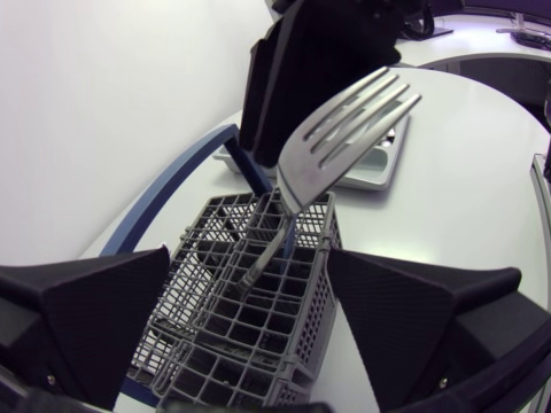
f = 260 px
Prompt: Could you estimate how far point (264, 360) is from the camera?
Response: Its depth is about 15.1cm.

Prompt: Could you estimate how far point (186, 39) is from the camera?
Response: Its depth is about 70.4cm.

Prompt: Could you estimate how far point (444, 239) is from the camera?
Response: Its depth is about 28.2cm.

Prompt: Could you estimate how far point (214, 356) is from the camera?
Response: Its depth is about 15.8cm.

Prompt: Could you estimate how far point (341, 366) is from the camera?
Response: Its depth is about 22.4cm.

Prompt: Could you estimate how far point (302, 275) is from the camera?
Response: Its depth is about 19.4cm.

